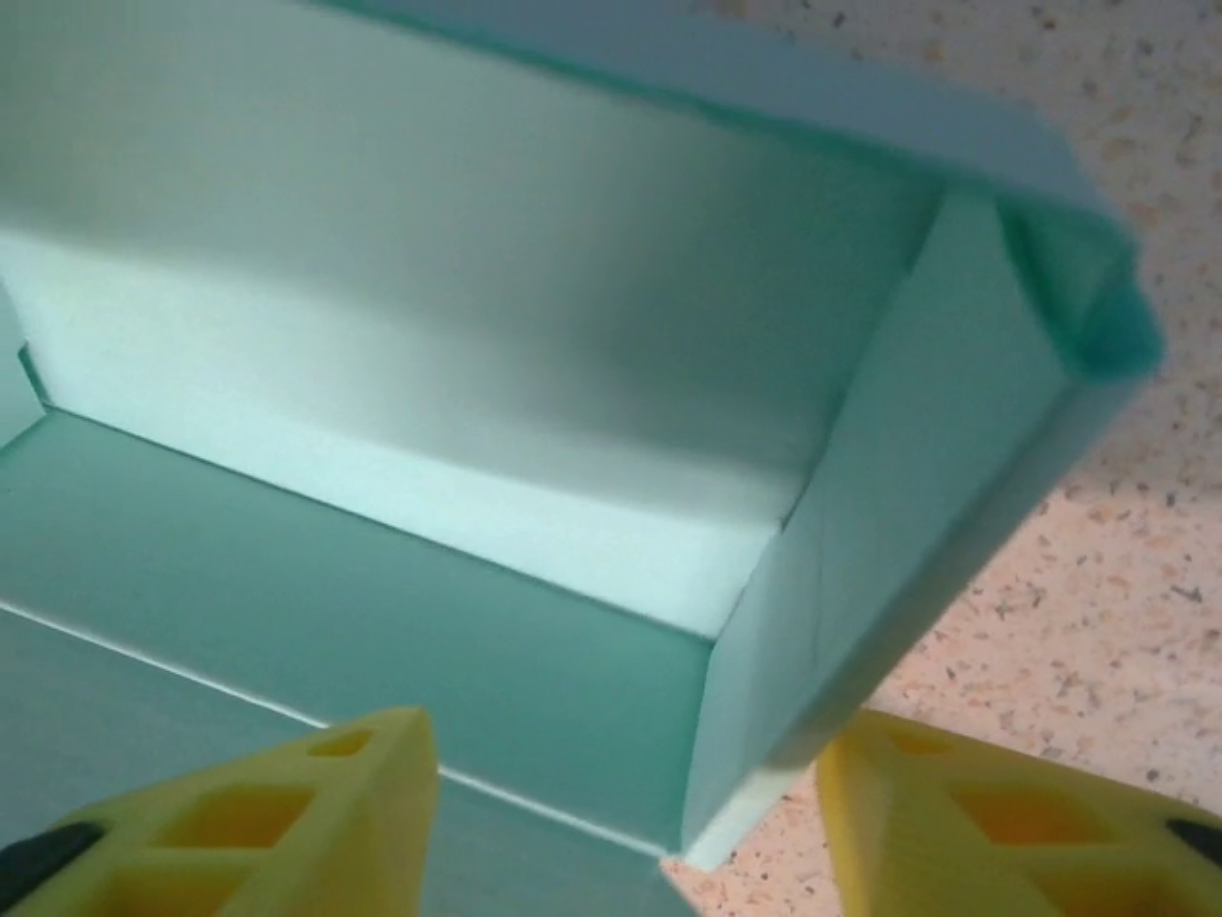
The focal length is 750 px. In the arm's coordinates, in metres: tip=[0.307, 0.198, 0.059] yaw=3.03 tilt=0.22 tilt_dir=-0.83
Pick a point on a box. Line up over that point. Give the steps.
Box: pixel (566, 377)
Spot straight below the gripper: (665, 583)
Gap right in the image: about -0.015 m
Gap up in the image: about 0.039 m
Image right, in the arm's axes = (cos(yaw), sin(yaw)) = (cos(3.03), sin(3.03)) = (-0.994, 0.111)
Image up, in the arm's axes = (-sin(yaw), cos(yaw)) = (-0.111, -0.994)
Move = gap right * image right + gap up * image up = -0.015 * (-0.994, 0.111) + 0.039 * (-0.111, -0.994) = (0.011, -0.040) m
New position = tip + move = (0.307, 0.198) + (0.011, -0.040) = (0.318, 0.158) m
Distance to move = sqrt(0.011^2 + (-0.040)^2) = 0.041 m
Lined up to begin with (within 0.02 m)? 0.041 >= 0.02, so no
